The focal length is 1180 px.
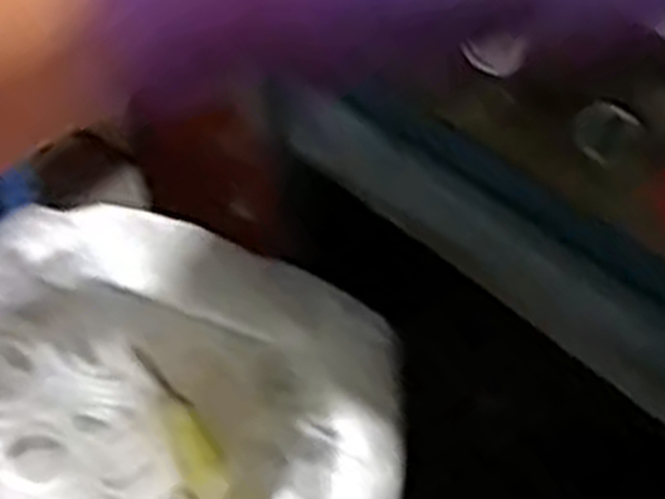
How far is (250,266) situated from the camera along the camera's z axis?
82.6cm

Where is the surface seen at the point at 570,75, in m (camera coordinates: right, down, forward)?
(0.121, -0.088, 0.614)

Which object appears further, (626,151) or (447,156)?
(447,156)

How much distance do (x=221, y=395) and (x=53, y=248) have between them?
161 mm

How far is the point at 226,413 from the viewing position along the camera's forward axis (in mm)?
841

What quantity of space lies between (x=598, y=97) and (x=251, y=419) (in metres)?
0.353

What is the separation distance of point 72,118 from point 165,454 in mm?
583

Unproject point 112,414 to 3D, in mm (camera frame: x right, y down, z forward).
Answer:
(-162, 122, 857)

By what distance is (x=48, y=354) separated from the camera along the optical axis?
0.853 meters

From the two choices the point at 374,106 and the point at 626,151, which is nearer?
the point at 626,151

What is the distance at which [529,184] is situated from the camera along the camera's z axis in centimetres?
66.0

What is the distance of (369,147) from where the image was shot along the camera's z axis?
722 millimetres

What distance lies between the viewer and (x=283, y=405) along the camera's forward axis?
2.678 feet

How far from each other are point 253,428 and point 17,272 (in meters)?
0.197

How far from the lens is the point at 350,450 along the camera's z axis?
2.293ft

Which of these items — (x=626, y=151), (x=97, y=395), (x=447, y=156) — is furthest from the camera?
(x=97, y=395)

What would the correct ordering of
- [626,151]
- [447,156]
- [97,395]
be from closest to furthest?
[626,151]
[447,156]
[97,395]

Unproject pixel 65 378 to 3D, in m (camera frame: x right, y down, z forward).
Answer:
(-0.196, 0.095, 0.855)

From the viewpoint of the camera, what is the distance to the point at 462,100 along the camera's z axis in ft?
2.143

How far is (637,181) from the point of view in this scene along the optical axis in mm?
621

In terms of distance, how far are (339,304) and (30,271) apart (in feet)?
0.689

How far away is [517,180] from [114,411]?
36.3 centimetres
